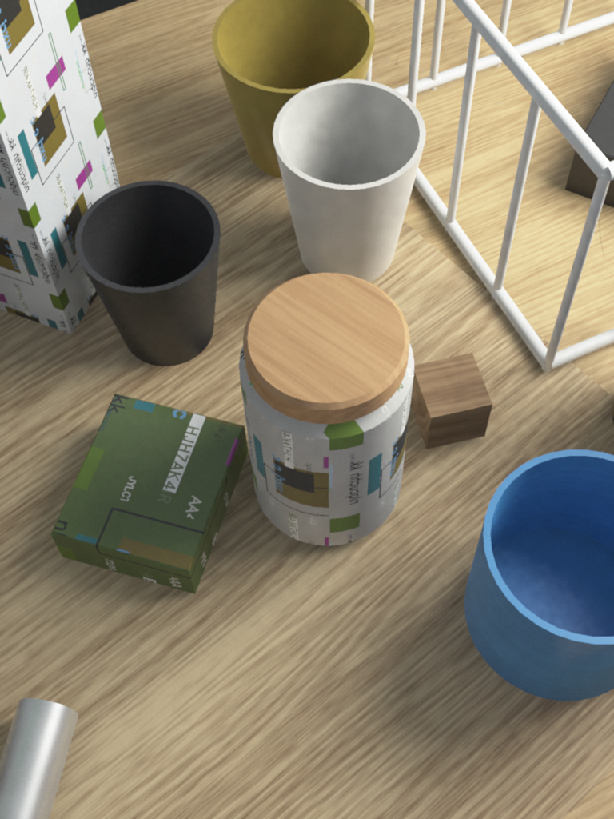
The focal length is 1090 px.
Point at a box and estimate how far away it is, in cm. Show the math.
Position in the image: (152, 493)
Edge pixels: (119, 572), (180, 409)
Apparent span = sqrt((180 - 119)^2 + (572 - 409)^2) = 174 px
Physical span ≈ 8.5 cm
Depth = focal length * physical span / apparent span = 1090 * 8.5 / 174 = 53.2 cm
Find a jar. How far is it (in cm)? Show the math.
Position in the image: (327, 405)
Edge pixels: (244, 409), (409, 409)
Apparent span = 409 - 244 = 165 px
Physical span ≈ 7.0 cm
Depth = focal length * physical span / apparent span = 1090 * 7.0 / 165 = 46.2 cm
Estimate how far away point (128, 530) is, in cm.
51.2
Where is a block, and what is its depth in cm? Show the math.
Position in the image: (450, 401)
Edge pixels: (441, 359), (459, 441)
Apparent span = sqrt((459 - 441)^2 + (441 - 359)^2) = 84 px
Physical span ≈ 4.4 cm
Depth = focal length * physical span / apparent span = 1090 * 4.4 / 84 = 57.1 cm
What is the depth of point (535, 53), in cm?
71.6
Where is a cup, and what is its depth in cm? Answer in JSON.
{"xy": [285, 59], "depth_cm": 66.5}
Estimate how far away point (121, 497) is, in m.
0.521
